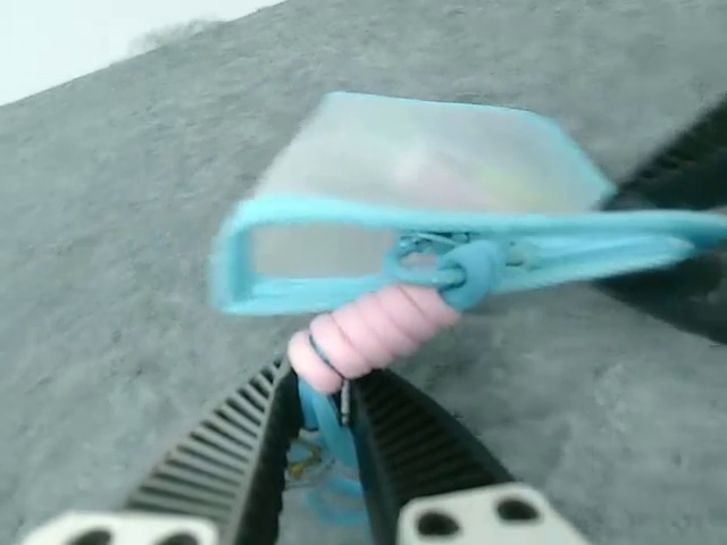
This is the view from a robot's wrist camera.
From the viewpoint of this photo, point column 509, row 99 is 263 mm away.
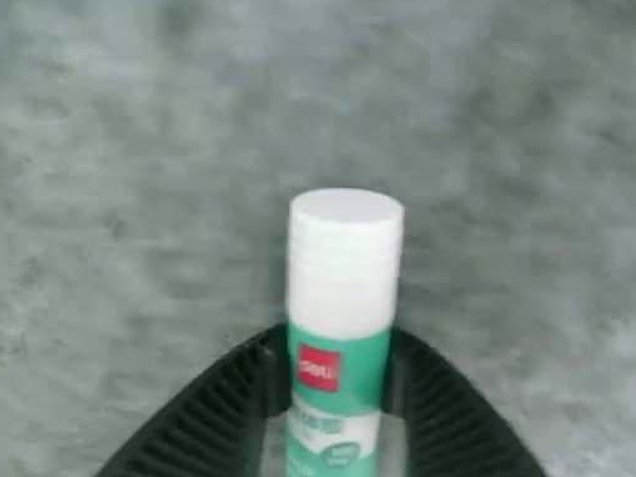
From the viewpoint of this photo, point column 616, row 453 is 130 mm away.
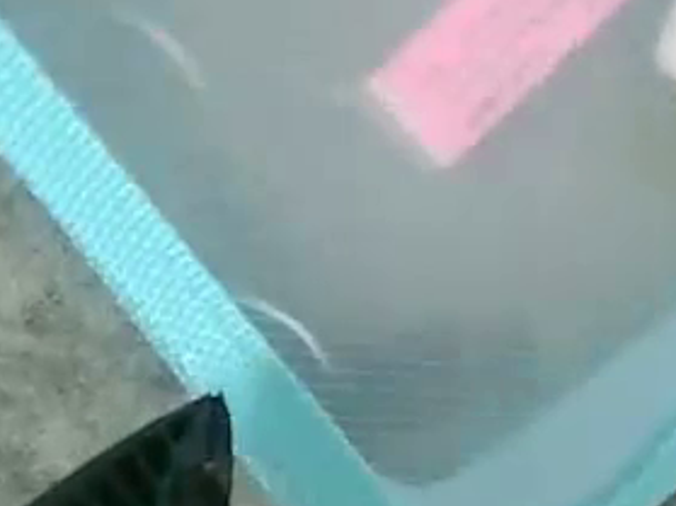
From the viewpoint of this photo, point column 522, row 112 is 160 mm away.
